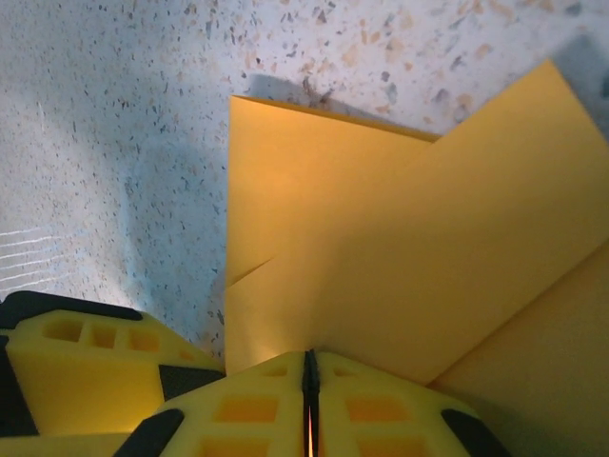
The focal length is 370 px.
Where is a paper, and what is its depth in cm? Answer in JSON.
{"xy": [463, 232], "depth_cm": 6.1}
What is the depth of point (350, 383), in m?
0.07
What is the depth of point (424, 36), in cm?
6.2
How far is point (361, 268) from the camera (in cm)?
7.7
